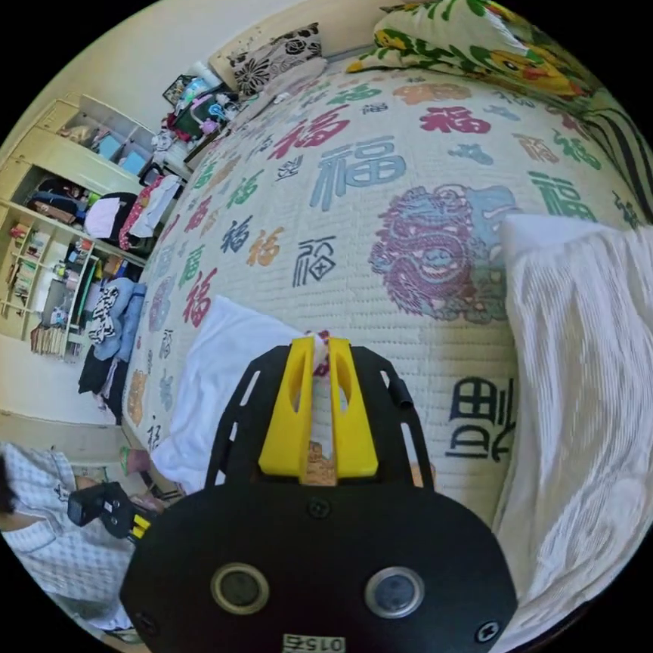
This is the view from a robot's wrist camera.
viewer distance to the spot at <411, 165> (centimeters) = 21
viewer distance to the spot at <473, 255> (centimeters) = 16
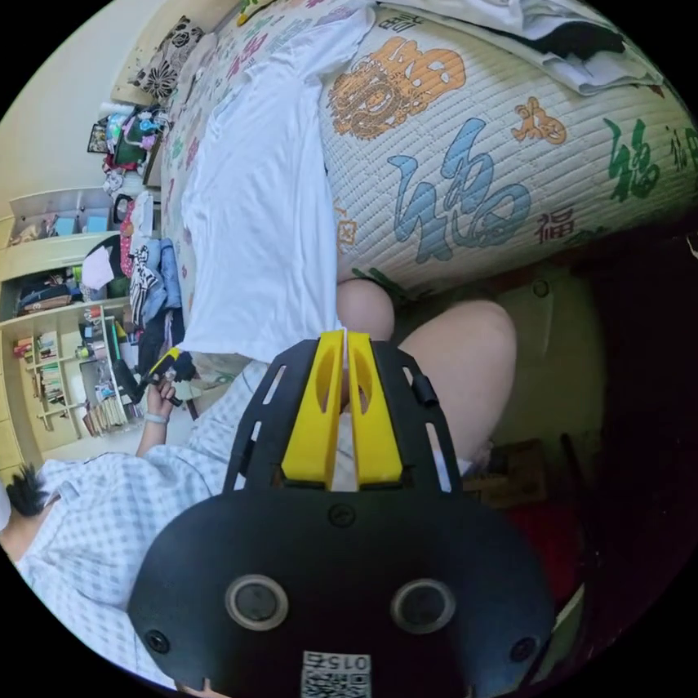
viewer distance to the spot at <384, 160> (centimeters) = 18
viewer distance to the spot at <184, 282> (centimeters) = 58
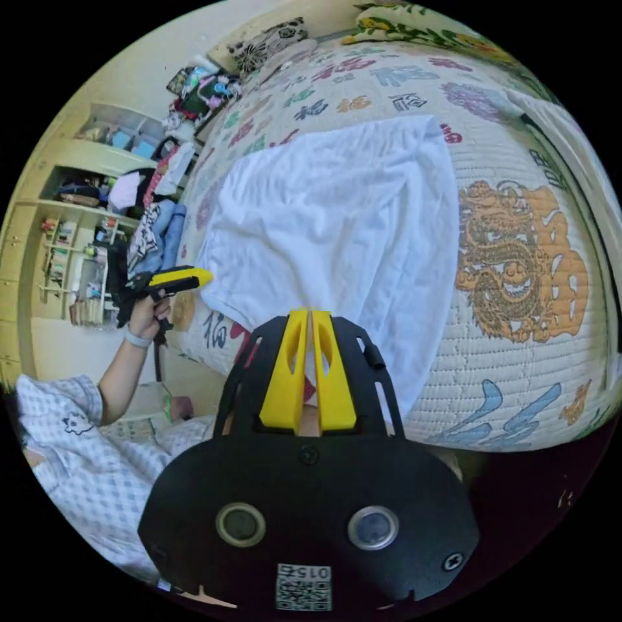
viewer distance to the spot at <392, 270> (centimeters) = 15
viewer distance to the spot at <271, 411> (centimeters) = 6
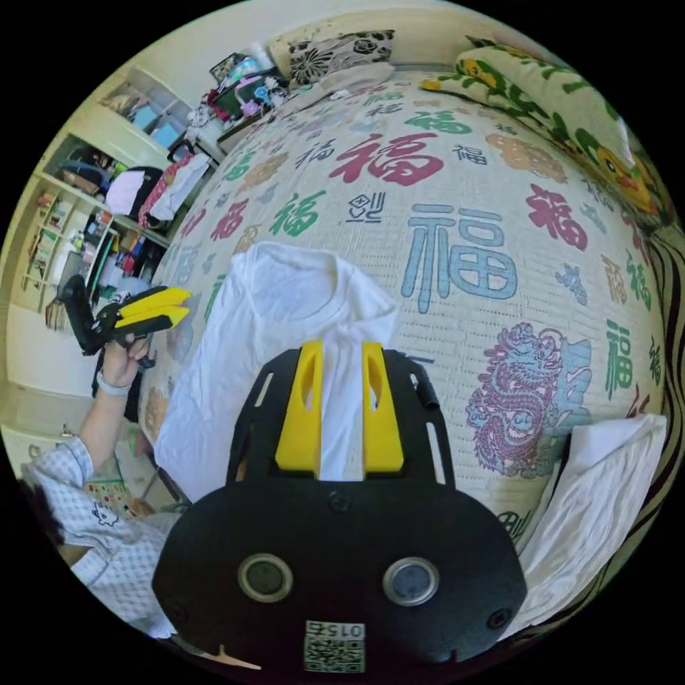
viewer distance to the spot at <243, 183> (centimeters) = 41
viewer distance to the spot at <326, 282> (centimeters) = 24
